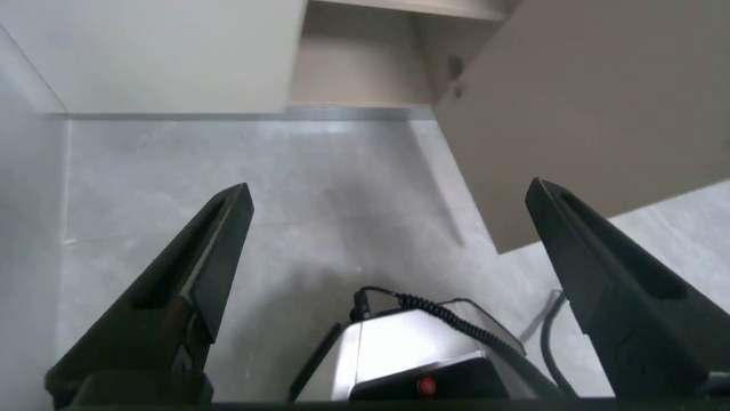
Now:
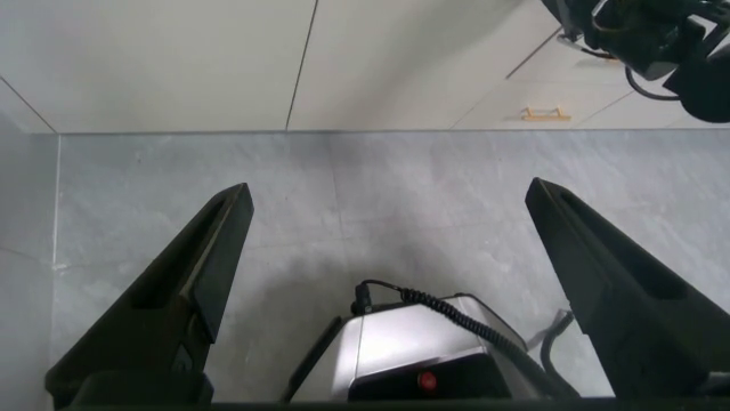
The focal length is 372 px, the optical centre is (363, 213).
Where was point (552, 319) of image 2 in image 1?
[546, 299]
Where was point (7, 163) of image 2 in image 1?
[22, 138]
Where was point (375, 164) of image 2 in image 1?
[370, 150]
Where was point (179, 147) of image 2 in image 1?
[182, 132]
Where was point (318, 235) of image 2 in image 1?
[316, 216]
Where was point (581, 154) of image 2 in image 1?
hidden
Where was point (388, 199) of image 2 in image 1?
[383, 182]
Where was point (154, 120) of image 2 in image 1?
[159, 101]
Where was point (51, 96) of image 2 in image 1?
[65, 74]
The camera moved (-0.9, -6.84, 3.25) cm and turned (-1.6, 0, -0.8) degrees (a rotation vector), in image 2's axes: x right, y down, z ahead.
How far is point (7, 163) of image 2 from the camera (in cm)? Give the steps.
Same point in image 1: (22, 138)
Lens distortion: small
Without the rotation = (22, 138) rotated by (1.6, 0, 0.8) degrees = (21, 122)
Disparity in y = 122 - 163 = -41 px
Pixels from centre = 122 - 213 = -91 px
Depth = (focal length · move down - pixels from centre · move ahead) / disparity = (372 · (-6.84) - (-91) · 3.25) / (-41) = (-2544.48 - (-295.75)) / (-41) = -2248.73 / (-41) = 54.8 cm
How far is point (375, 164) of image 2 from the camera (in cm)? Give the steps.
Same point in image 1: (370, 150)
Lens distortion: small
Without the rotation = (370, 150) rotated by (1.6, 0, 0.8) degrees = (371, 139)
Disparity in y = 139 - 164 = -25 px
Pixels from centre = 139 - 213 = -74 px
Depth = (focal length · move down - pixels from centre · move ahead) / disparity = (372 · (-6.84) - (-74) · 3.25) / (-25) = (-2544.48 - (-240.5)) / (-25) = -2303.98 / (-25) = 92.2 cm
